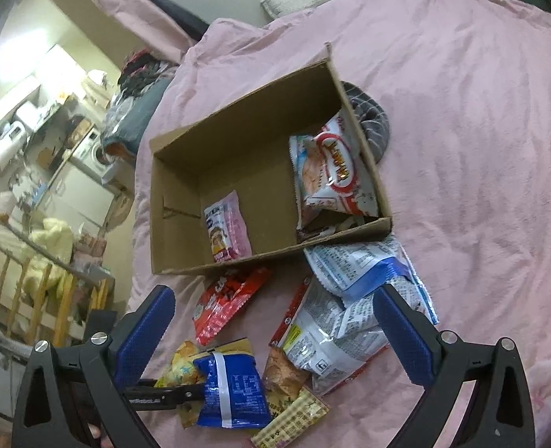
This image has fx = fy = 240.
The camera is separated from the spot at pixel x=198, y=89 by 691 millimetres.
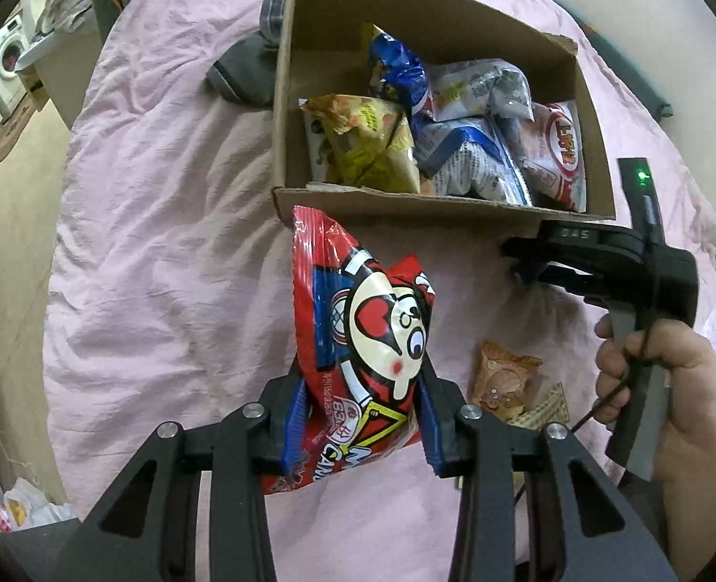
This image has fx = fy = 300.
The camera is separated from the spot at pixel x=207, y=288 by 176 millimetres.
